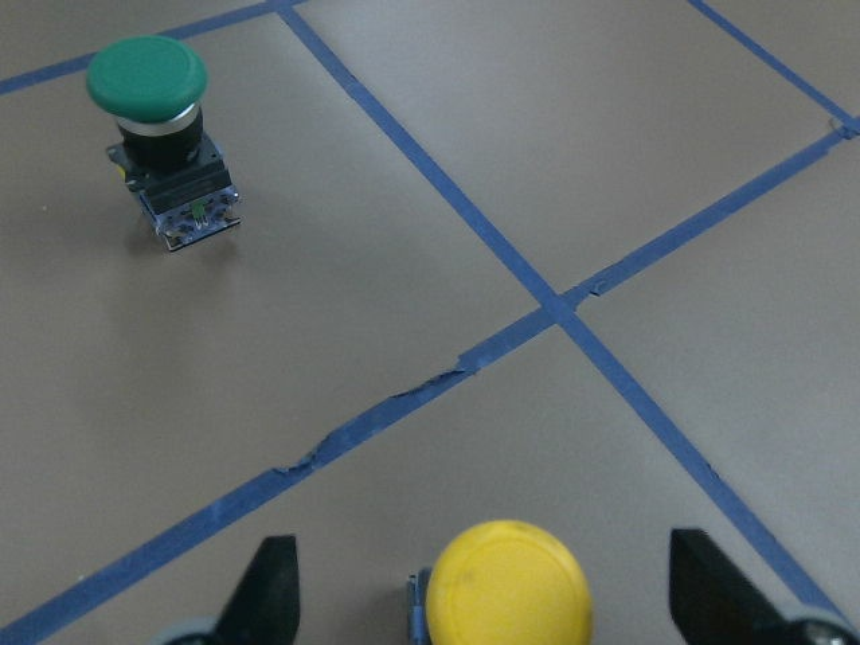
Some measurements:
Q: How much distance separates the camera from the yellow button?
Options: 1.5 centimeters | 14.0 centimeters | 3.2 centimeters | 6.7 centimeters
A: 14.0 centimeters
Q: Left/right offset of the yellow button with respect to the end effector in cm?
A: Right: 0.5 centimeters.
